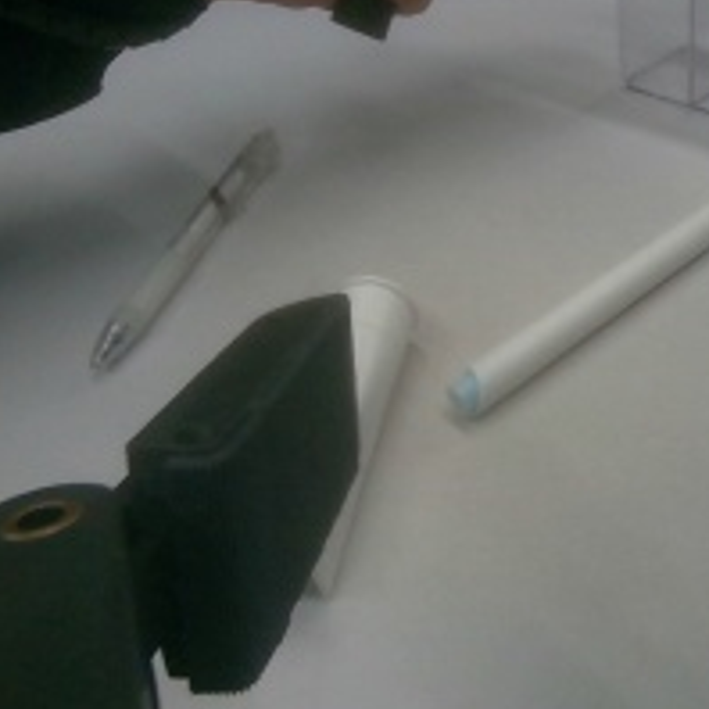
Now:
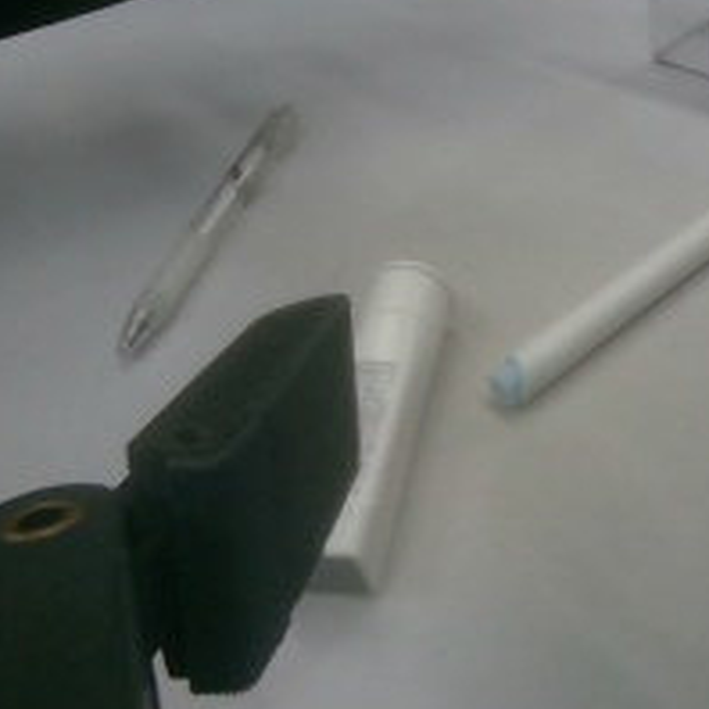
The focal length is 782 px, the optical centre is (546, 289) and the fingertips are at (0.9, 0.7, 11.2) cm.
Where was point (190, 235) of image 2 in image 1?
[167, 253]
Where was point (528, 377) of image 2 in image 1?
[485, 389]
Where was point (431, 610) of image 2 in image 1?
[386, 612]
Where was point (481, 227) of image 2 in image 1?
[448, 246]
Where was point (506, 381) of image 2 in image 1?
[464, 392]
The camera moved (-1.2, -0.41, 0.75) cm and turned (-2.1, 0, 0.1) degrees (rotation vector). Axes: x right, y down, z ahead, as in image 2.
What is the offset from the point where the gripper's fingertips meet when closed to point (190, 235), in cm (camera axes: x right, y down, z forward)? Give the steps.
Match in image 1: (167, 253)
Lens distortion: small
With the camera's turn undone = (167, 253) rotated by (2.1, 0, -0.1) degrees = (166, 225)
Shift in x = 166 - 190 = -24 px
Pixels from centre = 166 - 546 = -380 px
Depth = (focal length · move right - pixels from centre · move ahead) / shift = (782 · (-1.2) - (-380) · 0.75) / (-24) = (-938.4 - (-285)) / (-24) = -653.4 / (-24) = 27.2 cm
Right of the camera = (x - centre x) · depth / focal length = (190 - 546) · 27.2 / 782 = -12.4 cm
Down from the camera = (y - centre y) · depth / focal length = (235 - 289) · 27.2 / 782 = -1.9 cm
From the fingertips = (right, down, depth) - fingertips = (-12.4, -1.9, 27.2) - (0.9, 0.7, 11.2) = (-13.3, -2.6, 16.0) cm
Would the fingertips close on that exact spot? no
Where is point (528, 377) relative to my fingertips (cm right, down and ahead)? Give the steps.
Match in image 1: (485, 389)
Lens distortion: small
With the camera's turn undone = (485, 389) rotated by (2.1, 0, -0.1) degrees = (485, 360)
Shift in x = 485 - 528 = -43 px
Pixels from centre = 485 - 546 = -61 px
Depth = (focal length · move right - pixels from centre · move ahead) / shift = (782 · (-1.2) - (-61) · 0.75) / (-43) = (-938.4 - (-45.75)) / (-43) = -892.65 / (-43) = 20.8 cm
Right of the camera = (x - centre x) · depth / focal length = (528 - 546) · 20.8 / 782 = -0.5 cm
Down from the camera = (y - centre y) · depth / focal length = (377 - 289) · 20.8 / 782 = 2.3 cm
From the fingertips = (right, down, depth) - fingertips = (-0.5, 2.3, 20.8) - (0.9, 0.7, 11.2) = (-1.4, 1.6, 9.6) cm
Would the fingertips close on that exact spot? no
